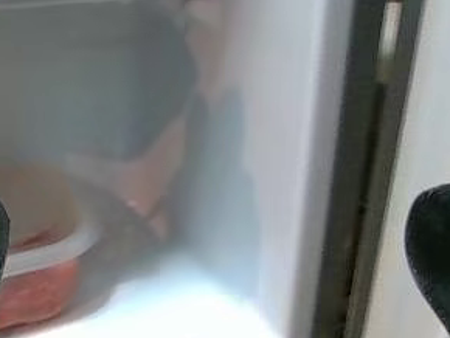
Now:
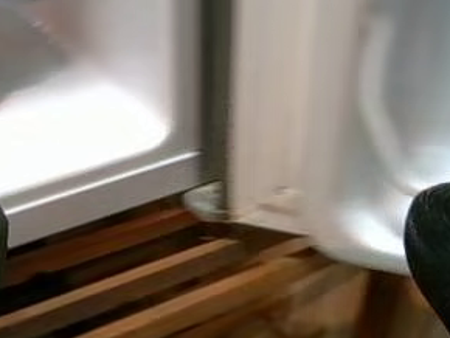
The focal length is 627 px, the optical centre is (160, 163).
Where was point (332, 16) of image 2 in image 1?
out of view
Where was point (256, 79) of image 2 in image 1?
out of view
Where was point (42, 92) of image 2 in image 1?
[146, 286]
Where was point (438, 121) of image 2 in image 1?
out of view
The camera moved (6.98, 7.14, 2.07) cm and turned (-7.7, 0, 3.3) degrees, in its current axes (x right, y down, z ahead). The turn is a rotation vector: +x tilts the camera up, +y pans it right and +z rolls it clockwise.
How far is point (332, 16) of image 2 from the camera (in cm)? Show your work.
Match in image 1: out of view, so can't triangulate
Estimated depth ≈ 19.8 cm
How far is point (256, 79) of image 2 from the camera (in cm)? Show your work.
Match in image 1: out of view, so can't triangulate
Estimated depth ≈ 27.2 cm
